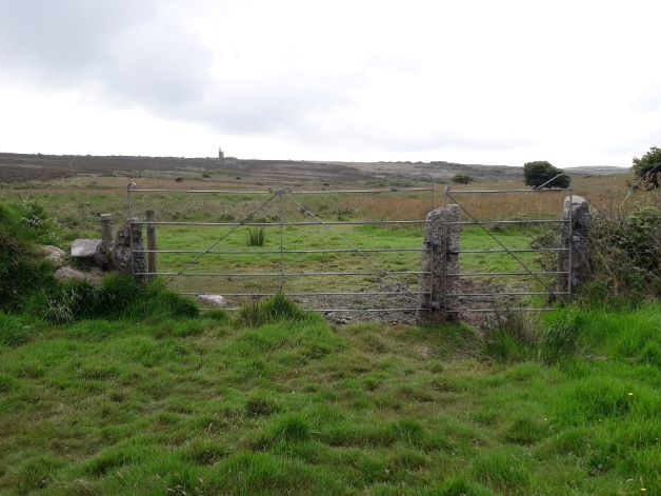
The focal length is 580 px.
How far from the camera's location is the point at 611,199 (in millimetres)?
9302

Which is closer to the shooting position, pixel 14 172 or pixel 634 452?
pixel 634 452

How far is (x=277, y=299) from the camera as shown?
26.9ft

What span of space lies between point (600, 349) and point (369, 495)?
153 inches

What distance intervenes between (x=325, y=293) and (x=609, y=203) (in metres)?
4.76

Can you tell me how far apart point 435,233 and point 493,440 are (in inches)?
160

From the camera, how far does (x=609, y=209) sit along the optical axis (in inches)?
356

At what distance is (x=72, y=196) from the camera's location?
30661 millimetres

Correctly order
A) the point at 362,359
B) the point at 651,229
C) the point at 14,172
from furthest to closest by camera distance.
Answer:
the point at 14,172
the point at 651,229
the point at 362,359

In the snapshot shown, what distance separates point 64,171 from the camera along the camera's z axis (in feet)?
202

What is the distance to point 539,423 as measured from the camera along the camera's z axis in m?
4.85

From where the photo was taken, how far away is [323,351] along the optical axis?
7.01 metres

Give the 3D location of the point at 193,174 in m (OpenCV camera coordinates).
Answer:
(-15.54, -8.33, 65.83)

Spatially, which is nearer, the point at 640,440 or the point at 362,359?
the point at 640,440

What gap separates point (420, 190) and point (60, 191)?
31.6 meters

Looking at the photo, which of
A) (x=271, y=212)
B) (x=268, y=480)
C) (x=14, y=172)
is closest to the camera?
(x=268, y=480)

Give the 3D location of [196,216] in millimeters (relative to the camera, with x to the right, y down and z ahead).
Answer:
(-5151, -1211, 22333)

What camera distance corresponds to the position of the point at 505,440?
4.74 metres

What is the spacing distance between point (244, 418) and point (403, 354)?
2626mm

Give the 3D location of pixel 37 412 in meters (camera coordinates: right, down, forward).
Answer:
(-2.73, 1.53, 5.44)

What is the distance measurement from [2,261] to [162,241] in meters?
7.87

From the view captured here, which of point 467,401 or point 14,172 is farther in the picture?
point 14,172

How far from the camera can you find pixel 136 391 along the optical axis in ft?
19.5
